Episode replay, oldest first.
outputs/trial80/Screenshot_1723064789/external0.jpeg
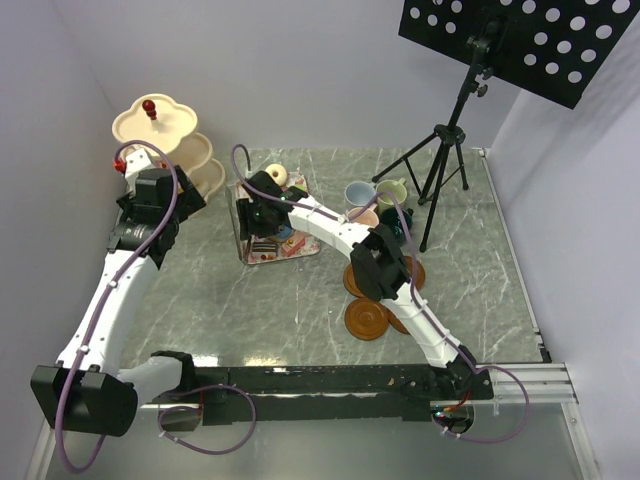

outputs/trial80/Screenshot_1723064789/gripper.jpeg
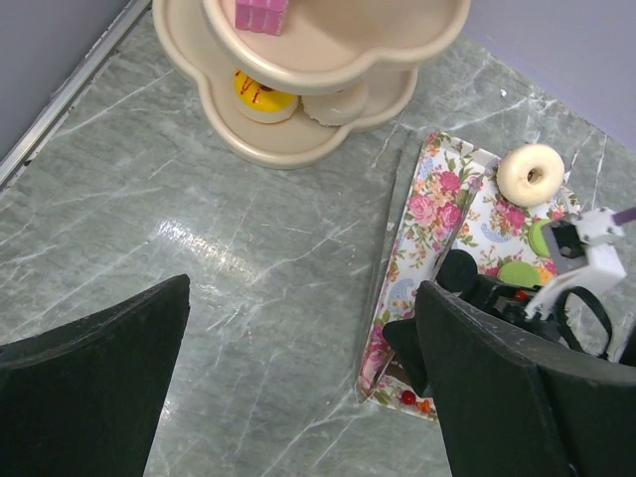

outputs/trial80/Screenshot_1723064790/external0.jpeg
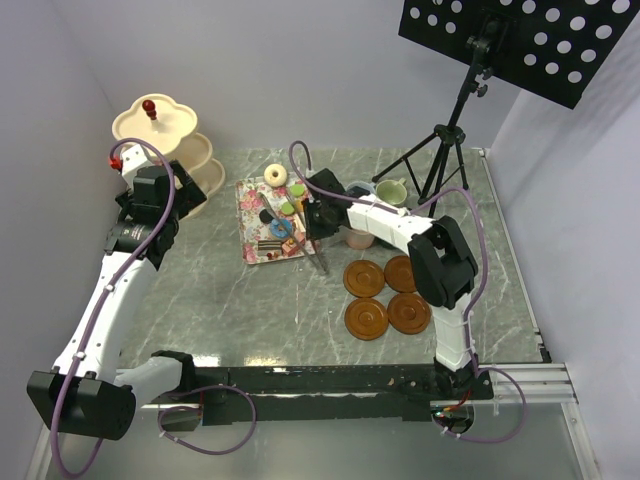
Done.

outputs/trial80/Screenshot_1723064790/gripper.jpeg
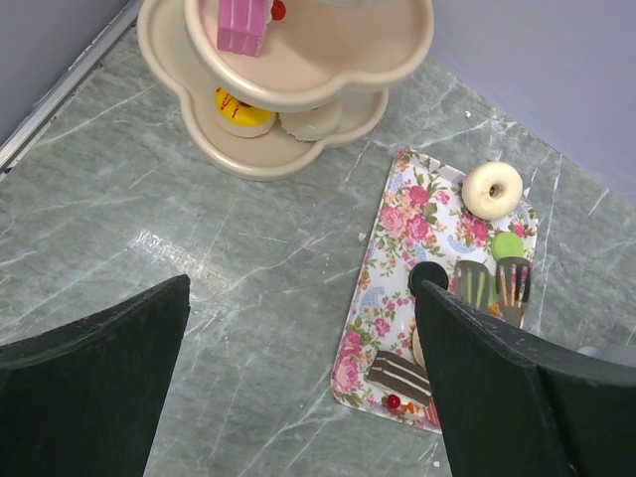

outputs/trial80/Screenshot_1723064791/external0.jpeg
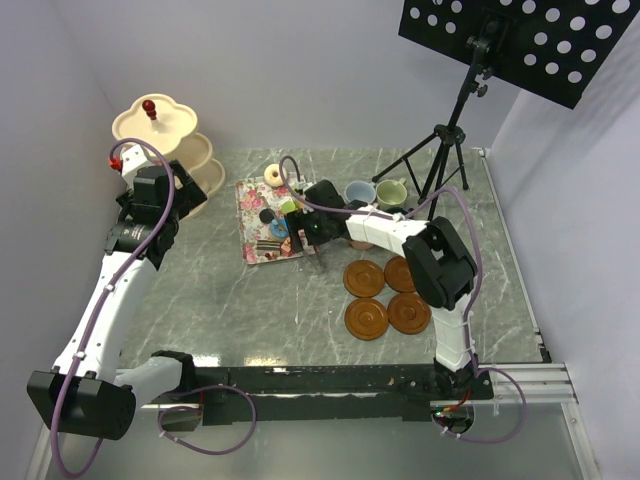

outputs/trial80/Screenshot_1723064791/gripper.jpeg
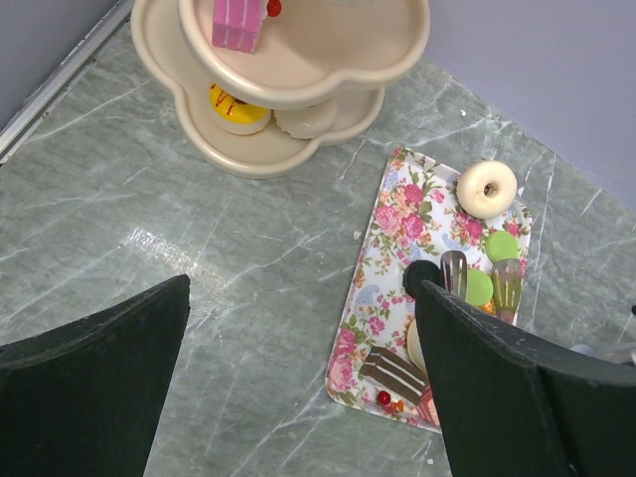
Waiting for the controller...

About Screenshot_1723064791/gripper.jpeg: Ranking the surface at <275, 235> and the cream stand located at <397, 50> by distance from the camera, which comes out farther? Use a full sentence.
Between the surface at <275, 235> and the cream stand located at <397, 50>, the object deeper in the scene is the surface at <275, 235>.
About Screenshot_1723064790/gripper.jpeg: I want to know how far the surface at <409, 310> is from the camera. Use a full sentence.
The distance between the lens and the surface at <409, 310> is 43.5 cm.
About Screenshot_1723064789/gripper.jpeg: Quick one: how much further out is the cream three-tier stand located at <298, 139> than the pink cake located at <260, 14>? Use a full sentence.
The cream three-tier stand located at <298, 139> sits deeper in the scene than the pink cake located at <260, 14>, by 14.1 cm.
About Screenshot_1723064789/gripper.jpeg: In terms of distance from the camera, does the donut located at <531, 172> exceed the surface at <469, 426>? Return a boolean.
true
